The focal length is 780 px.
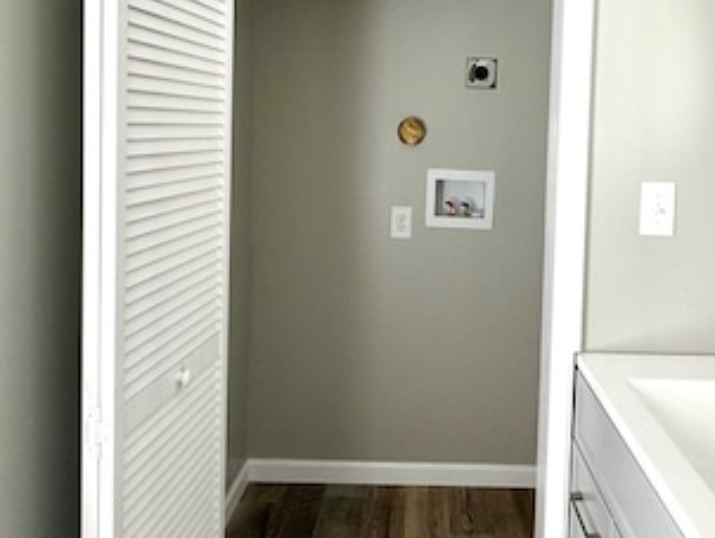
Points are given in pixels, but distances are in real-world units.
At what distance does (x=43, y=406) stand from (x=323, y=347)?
173 cm

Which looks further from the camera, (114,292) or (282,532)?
(282,532)

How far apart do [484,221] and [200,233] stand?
151 centimetres

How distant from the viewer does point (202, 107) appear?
1742 millimetres

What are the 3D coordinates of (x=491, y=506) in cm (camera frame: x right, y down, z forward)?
(52, 88, 311)

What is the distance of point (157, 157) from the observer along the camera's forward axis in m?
1.53

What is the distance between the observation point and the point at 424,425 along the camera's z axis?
3244 mm

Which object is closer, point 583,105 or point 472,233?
point 583,105

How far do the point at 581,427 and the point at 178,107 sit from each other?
1.11 meters

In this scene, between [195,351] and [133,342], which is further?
[195,351]

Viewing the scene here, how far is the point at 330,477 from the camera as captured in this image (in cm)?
330

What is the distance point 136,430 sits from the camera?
5.08ft

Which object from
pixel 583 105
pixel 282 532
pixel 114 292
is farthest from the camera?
pixel 282 532

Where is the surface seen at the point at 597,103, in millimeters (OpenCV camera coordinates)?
(560, -385, 1742)

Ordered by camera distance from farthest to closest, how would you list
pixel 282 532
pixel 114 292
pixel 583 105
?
pixel 282 532, pixel 583 105, pixel 114 292

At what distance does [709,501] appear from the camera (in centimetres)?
112

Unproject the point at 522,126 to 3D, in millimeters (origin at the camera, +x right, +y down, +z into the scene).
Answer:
(638, -549, 2928)

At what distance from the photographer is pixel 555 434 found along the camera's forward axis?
1.91m

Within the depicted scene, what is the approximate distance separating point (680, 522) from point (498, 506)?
2110mm

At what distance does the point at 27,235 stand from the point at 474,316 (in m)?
2.01

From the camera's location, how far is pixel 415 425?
325cm

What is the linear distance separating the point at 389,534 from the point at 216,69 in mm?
1812

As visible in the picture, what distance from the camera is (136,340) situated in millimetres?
1508
